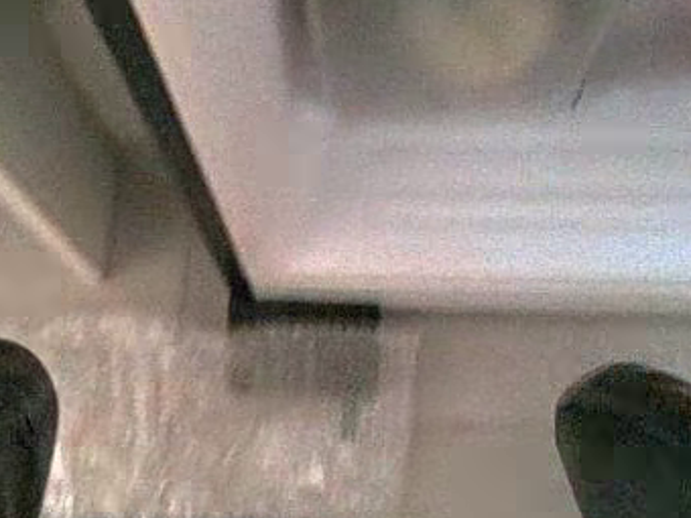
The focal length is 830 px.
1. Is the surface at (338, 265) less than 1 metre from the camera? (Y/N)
Y
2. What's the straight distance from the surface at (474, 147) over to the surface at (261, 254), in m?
0.166 metres
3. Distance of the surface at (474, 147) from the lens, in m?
0.594 metres
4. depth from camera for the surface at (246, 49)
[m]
0.467 metres
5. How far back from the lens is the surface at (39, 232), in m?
0.560 metres
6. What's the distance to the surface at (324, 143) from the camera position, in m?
0.598 metres
